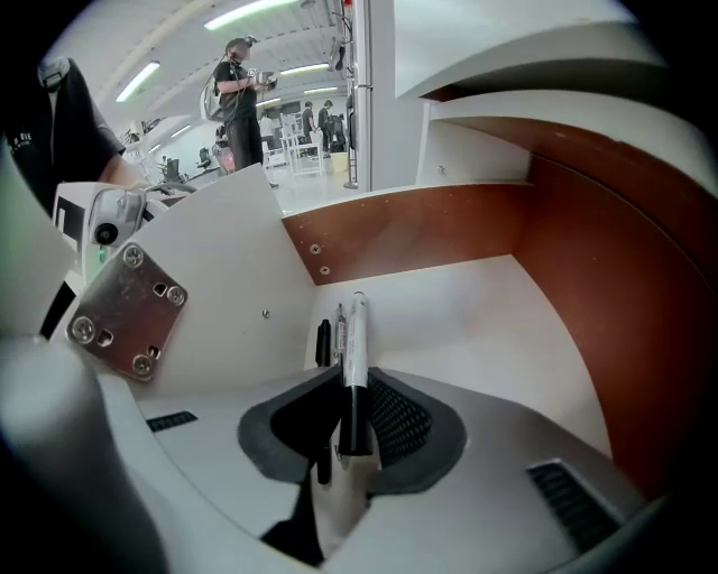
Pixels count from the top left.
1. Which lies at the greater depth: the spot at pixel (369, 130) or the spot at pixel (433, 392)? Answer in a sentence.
Comparing how far the spot at pixel (369, 130) and the spot at pixel (433, 392) are from the camera, the farther is the spot at pixel (369, 130).
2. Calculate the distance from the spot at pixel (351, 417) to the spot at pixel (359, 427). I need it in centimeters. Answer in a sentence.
The distance of the spot at pixel (351, 417) from the spot at pixel (359, 427) is about 0.8 cm.
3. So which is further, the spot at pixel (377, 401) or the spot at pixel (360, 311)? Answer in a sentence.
For the spot at pixel (377, 401) versus the spot at pixel (360, 311), the deeper object is the spot at pixel (360, 311).
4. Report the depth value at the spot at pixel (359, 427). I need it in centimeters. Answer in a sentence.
From the look of it, the spot at pixel (359, 427) is 8.6 cm from the camera.
